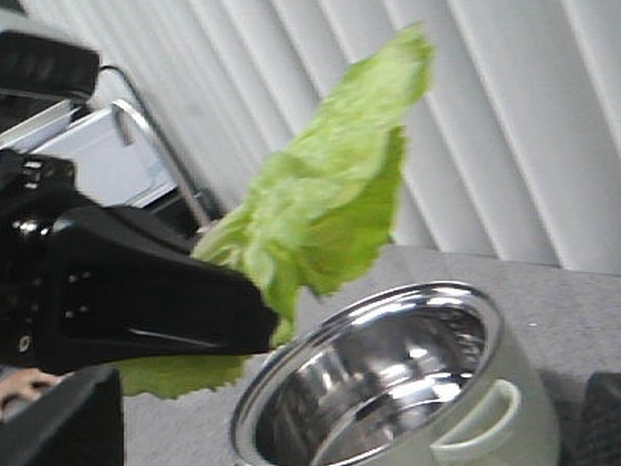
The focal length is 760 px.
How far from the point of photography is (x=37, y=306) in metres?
0.239

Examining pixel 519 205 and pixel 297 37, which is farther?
pixel 297 37

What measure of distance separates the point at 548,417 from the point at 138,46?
122.7cm

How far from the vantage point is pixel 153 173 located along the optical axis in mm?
1795

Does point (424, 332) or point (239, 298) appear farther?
point (424, 332)

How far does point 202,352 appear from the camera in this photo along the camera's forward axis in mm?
245

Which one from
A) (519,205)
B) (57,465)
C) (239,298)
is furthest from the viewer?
(519,205)

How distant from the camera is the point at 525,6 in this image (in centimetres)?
75.2

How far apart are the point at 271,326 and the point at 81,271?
6.1 cm

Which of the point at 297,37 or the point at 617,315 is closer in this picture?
the point at 617,315

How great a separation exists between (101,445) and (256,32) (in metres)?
1.061

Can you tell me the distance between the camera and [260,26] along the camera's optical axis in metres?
1.103

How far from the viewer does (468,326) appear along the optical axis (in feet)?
2.020

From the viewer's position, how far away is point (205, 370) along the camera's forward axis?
255 mm

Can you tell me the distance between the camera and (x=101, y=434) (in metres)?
0.114

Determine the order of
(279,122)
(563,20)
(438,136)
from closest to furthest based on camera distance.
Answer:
(563,20), (438,136), (279,122)

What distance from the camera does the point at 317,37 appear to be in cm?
101.4

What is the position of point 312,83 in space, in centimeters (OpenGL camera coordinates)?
(0.4, 21.4, -109.1)

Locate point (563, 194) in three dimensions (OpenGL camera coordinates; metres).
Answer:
(0.273, 0.041, -0.808)

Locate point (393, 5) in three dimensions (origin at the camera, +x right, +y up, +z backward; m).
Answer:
(0.094, 0.257, -0.858)

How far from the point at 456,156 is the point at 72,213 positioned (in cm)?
75.1

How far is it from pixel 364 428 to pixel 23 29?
0.488 meters

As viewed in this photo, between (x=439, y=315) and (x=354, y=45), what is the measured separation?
442 millimetres
